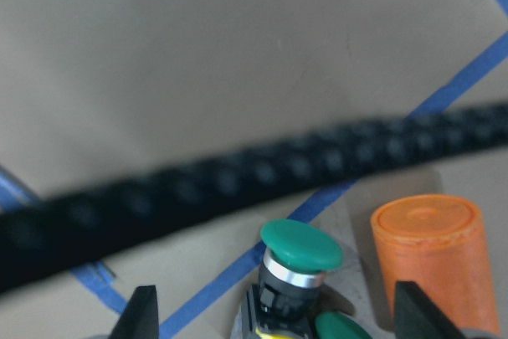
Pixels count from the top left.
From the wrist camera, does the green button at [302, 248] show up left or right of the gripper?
right

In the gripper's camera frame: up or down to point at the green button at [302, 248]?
up

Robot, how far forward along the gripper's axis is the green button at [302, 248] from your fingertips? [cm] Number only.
1.2

